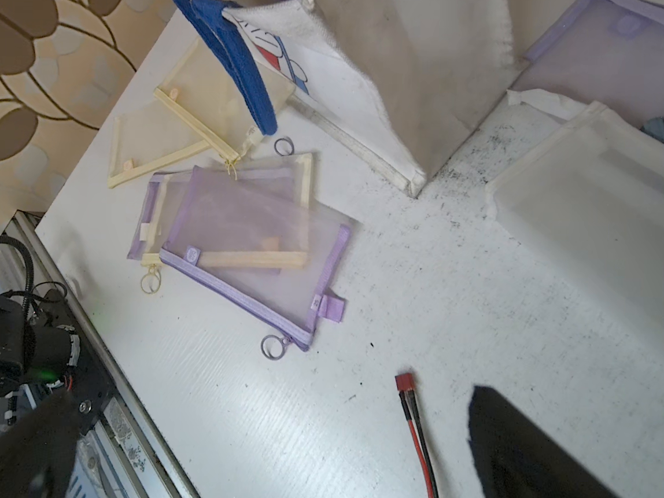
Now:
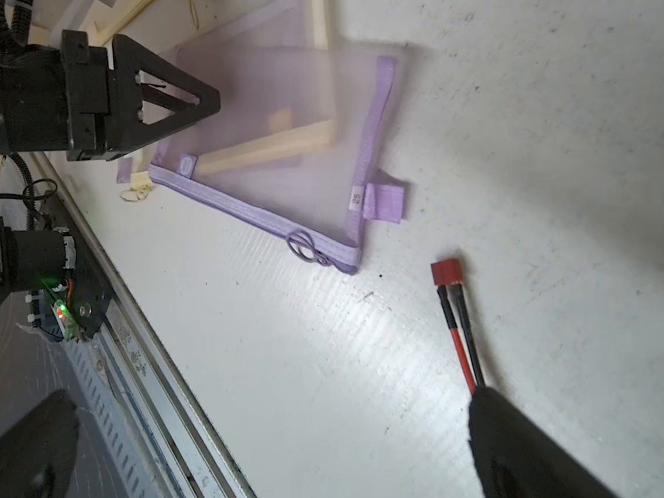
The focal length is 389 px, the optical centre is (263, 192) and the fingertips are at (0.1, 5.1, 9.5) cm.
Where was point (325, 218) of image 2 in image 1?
[292, 311]
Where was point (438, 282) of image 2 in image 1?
[400, 388]
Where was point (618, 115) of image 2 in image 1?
[492, 297]
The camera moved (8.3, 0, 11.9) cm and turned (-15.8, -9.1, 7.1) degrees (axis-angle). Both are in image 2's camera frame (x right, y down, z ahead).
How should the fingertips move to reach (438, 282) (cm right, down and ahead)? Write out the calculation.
In image 1: (400, 388)
Lens distortion: small
Without the rotation = (400, 388) rotated by (15.8, 9.1, -7.1) degrees = (475, 255)
Shift in x = 475 - 438 = 37 px
Pixels from centre = 475 - 263 = 212 px
Depth = (focal length * move right - pixels from centre * move ahead) / shift = (389 * 8.3 - 212 * 11.9) / 37 = (3228.7 - 2522.8) / 37 = 705.9 / 37 = 19.1 cm
Right of the camera ≈ 8.6 cm
Down from the camera ≈ 4.1 cm
From the fingertips = (right, down, depth) - fingertips = (8.6, 4.1, 19.1) - (0.1, 5.1, 9.5) = (8.5, -1.0, 9.6) cm
Between the fingers? no
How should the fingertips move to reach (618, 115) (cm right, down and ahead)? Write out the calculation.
In image 1: (492, 297)
Lens distortion: small, but non-square pixels can throw off triangulation
Depth ≈ 16.1 cm
Right of the camera ≈ 14.7 cm
Down from the camera ≈ -3.0 cm
From the fingertips = (right, down, depth) - fingertips = (14.7, -3.0, 16.1) - (0.1, 5.1, 9.5) = (14.6, -8.1, 6.6) cm
Between the fingers? no
